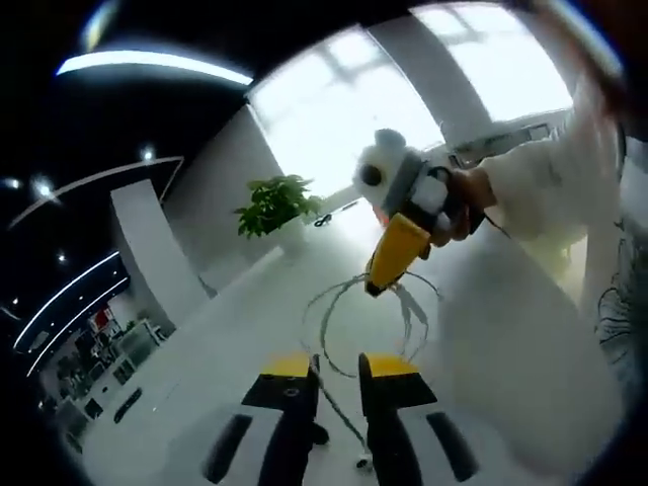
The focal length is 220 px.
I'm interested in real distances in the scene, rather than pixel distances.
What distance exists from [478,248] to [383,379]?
221mm

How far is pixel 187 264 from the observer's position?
2.23 metres

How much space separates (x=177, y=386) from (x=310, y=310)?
0.966 feet

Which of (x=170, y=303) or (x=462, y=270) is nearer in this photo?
(x=462, y=270)

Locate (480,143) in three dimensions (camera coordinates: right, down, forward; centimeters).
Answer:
(139.8, -107.8, 147.9)

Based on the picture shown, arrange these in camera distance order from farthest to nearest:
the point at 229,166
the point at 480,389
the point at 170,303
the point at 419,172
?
the point at 229,166 → the point at 170,303 → the point at 419,172 → the point at 480,389

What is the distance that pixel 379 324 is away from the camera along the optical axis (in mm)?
206

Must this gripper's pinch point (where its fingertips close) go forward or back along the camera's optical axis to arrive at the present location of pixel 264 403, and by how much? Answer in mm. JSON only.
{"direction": "back", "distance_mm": 59}

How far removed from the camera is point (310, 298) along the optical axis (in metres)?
0.35

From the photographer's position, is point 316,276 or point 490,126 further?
point 490,126

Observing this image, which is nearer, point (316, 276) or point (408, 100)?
point (316, 276)

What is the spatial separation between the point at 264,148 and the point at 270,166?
0.803ft

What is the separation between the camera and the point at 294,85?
1807 millimetres

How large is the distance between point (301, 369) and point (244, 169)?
2.72m

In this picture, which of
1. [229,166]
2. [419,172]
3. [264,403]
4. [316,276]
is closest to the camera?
[264,403]

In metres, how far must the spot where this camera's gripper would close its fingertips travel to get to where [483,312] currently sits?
0.12

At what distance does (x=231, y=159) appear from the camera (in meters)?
2.29

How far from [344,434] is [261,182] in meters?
0.88

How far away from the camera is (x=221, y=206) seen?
2.55 m

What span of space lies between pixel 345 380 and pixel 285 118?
8.333ft

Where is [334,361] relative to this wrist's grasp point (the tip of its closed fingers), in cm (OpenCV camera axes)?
(0.3, 5.0, 6.1)

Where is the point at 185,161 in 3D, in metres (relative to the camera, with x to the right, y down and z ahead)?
(-2.195, -1.389, 2.352)

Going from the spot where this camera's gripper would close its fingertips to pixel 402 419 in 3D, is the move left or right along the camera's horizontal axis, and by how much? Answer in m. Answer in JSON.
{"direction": "right", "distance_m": 0.025}

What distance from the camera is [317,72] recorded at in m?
1.70

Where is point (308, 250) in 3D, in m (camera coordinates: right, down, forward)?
(-0.092, -0.018, 0.743)

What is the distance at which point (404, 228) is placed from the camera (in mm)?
130

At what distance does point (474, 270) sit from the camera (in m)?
0.19
